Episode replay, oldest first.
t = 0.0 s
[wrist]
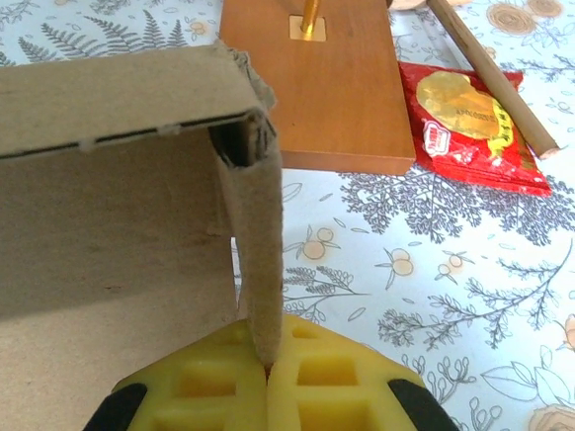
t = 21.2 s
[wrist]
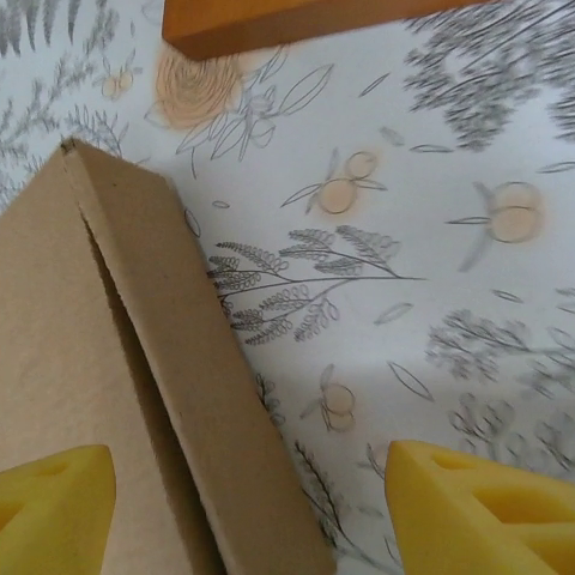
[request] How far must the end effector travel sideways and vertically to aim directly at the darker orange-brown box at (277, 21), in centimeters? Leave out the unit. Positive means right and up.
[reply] [1, 8]
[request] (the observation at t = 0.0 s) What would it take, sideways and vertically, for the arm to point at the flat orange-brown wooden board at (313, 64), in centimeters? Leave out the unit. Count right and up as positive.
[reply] [3, 4]
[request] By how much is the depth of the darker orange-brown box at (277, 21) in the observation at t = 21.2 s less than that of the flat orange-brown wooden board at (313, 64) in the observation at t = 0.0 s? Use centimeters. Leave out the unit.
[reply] 11
